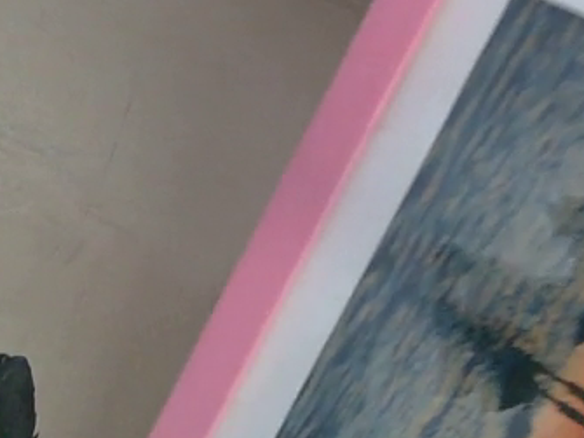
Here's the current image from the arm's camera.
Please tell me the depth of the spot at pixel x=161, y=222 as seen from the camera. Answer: roughly 40.8 centimeters
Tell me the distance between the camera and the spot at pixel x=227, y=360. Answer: roughly 24.6 centimeters
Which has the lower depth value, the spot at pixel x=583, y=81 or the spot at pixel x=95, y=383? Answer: the spot at pixel x=583, y=81
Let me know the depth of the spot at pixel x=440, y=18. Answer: roughly 23.0 centimeters
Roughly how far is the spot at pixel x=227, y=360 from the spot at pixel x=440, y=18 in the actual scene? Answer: roughly 14.1 centimeters
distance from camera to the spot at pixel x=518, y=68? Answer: roughly 22.2 centimeters
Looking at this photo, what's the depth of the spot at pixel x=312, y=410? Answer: roughly 24.3 centimeters
